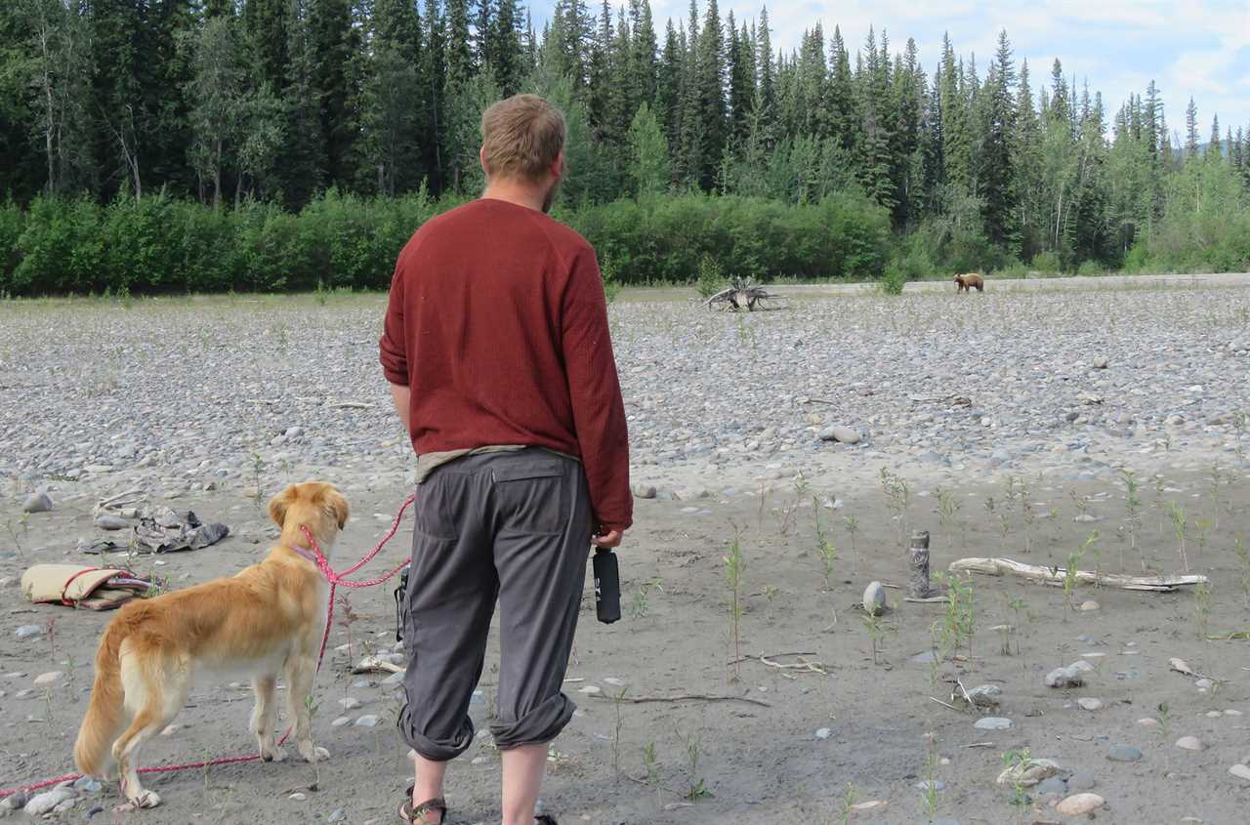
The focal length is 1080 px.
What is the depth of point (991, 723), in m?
4.398
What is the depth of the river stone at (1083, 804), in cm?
363.3
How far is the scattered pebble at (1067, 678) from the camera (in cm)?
480.9
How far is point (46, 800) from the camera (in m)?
3.822
